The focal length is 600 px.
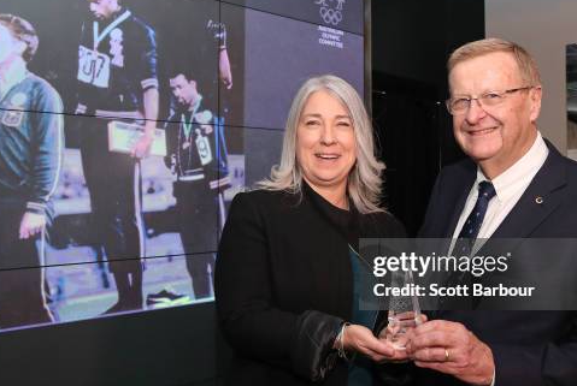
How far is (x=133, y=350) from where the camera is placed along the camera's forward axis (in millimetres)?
3367

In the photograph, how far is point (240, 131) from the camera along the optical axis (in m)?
3.90

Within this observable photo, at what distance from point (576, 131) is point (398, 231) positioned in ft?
12.1

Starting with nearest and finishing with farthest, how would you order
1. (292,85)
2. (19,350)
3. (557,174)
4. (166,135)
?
(557,174) → (19,350) → (166,135) → (292,85)

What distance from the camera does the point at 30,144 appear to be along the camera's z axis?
2913mm

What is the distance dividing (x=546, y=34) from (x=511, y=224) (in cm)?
442

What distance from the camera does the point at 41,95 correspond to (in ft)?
9.73

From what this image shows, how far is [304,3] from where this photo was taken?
4.39 m

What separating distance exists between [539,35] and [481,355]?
15.5ft

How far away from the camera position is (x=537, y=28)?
530 cm

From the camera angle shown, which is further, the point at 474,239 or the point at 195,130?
the point at 195,130

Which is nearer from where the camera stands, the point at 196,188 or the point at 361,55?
the point at 196,188

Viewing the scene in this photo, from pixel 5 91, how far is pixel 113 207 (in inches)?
31.1

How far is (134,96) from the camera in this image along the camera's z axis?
3.34 metres

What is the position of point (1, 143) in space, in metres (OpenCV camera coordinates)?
(-1.34, -0.23, 2.82)

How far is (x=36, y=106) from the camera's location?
9.66ft

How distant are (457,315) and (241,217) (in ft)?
2.36

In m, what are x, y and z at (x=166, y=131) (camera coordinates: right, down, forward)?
(-0.70, -0.35, 3.48)

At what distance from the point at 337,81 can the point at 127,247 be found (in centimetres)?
184

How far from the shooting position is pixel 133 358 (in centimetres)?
337

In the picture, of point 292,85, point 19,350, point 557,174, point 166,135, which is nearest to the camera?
point 557,174

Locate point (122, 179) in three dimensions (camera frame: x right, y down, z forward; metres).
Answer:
(-0.90, -0.07, 3.27)

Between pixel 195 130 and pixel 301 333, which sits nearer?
pixel 301 333
